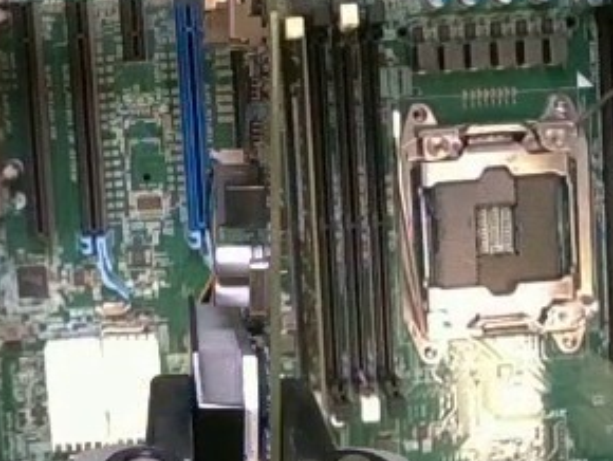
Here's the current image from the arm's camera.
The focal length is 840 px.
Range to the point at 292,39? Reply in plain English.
The depth is 0.306 metres.
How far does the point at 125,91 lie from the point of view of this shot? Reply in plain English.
The depth is 0.309 metres.
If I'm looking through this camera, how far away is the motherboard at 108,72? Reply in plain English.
0.307 metres from the camera.
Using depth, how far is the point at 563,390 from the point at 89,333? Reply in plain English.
Looks like 0.189 metres.
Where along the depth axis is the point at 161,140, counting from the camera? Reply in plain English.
The depth is 0.315 metres.
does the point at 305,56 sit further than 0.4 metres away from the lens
no
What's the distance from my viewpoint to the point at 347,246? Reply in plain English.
Estimated at 0.331 metres.
